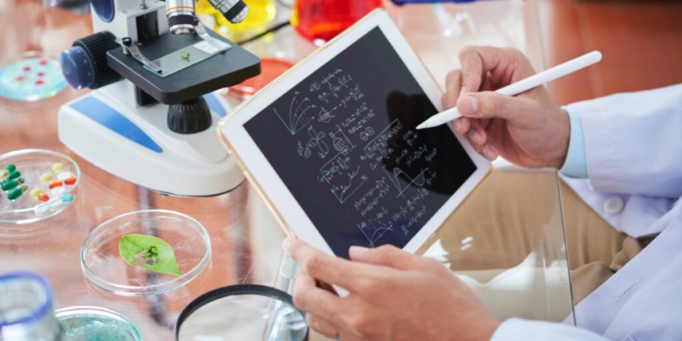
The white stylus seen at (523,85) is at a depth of 947mm.
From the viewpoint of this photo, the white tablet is 884mm away.
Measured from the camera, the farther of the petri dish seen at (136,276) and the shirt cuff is the shirt cuff.
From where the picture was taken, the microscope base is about 959mm away.
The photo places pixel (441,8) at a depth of 1237mm.
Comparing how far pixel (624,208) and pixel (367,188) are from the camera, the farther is pixel (624,208).
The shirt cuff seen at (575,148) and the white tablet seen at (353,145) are 235mm apart.
